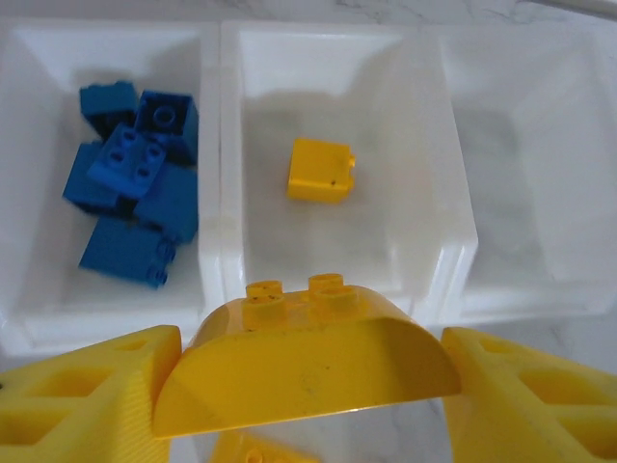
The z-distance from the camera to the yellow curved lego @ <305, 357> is 7.7 centimetres.
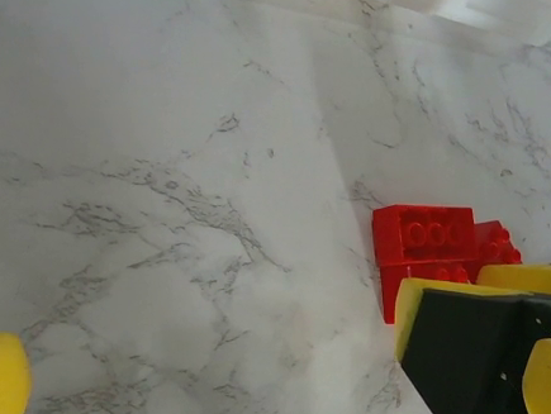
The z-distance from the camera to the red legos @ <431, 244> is 27.8 centimetres.
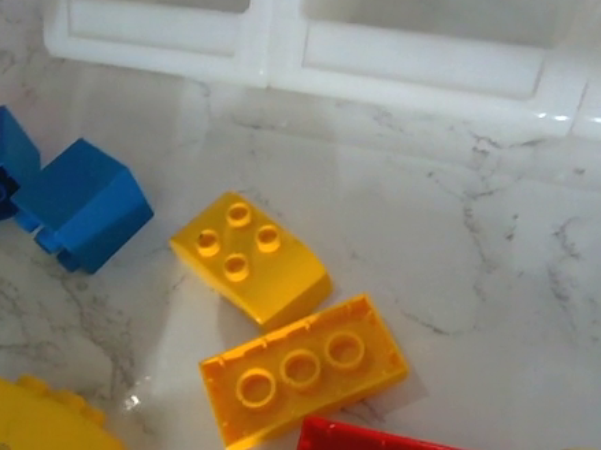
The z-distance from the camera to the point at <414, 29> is 28.4 centimetres.
